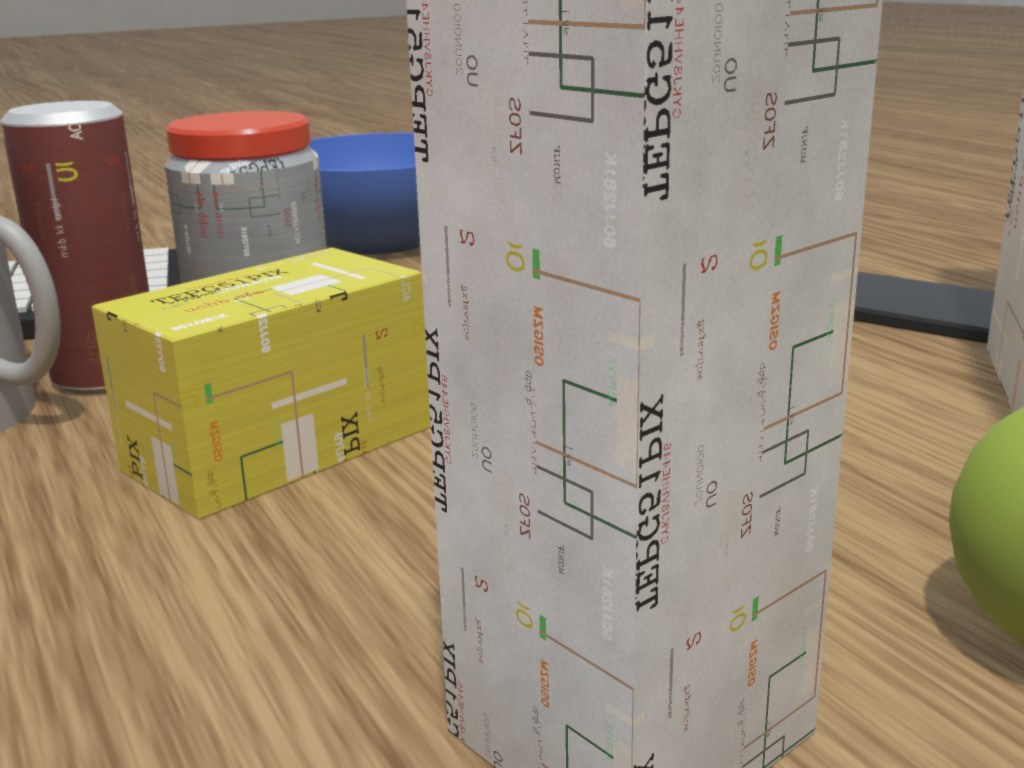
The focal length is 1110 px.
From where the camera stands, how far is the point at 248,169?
0.55 metres

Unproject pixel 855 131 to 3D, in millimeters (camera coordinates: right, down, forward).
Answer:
(73, -53, 234)

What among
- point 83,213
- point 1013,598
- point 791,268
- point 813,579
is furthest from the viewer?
point 83,213

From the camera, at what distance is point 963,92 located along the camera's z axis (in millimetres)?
1494

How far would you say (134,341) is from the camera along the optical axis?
41.2cm

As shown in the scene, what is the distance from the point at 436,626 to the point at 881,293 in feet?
1.28

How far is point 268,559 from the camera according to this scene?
0.39 metres

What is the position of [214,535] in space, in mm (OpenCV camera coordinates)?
(-109, 55, 406)

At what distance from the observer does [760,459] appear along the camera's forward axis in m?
0.24

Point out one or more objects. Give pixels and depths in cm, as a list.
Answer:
- box (263,375): 42.1 cm
- jar (242,191): 55.0 cm

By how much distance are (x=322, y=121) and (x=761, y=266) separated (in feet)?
4.08

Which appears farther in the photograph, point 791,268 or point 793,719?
point 793,719

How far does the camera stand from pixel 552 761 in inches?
10.43

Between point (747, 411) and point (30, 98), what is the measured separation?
172.9 cm

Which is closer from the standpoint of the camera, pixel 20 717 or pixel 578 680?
pixel 578 680

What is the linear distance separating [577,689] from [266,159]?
1.246 ft

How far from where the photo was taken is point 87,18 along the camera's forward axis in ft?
10.39

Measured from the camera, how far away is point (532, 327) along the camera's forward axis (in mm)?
228
